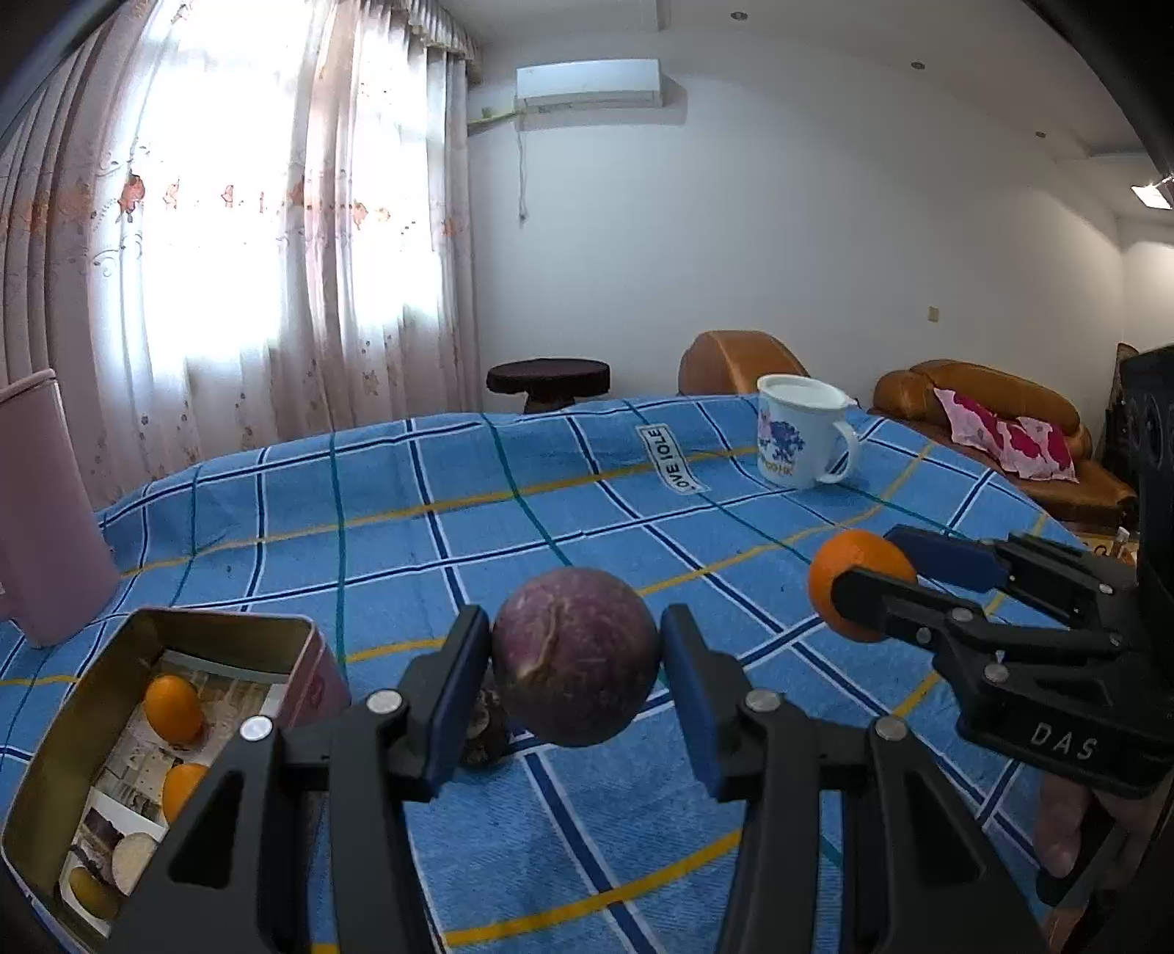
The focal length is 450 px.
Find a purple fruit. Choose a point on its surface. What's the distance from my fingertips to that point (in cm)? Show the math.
Where the fingertips would meet: at (573, 618), depth ≈ 13.1 cm
Purple fruit: at (577, 656), depth ≈ 9.7 cm
Ahead = object depth - fingertip depth = 9.7 - 13.1 = -3.4 cm
Right of the fingertips ≈ 0.1 cm
Down from the fingertips ≈ 0.0 cm
Distance = sqrt(ahead^2 + right^2 + down^2) = sqrt((-3.4)^2 + 0.1^2 + 0.0^2) = 3.4 cm
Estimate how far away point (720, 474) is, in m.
0.44
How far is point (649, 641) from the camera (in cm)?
10.7
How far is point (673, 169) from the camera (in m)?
1.93
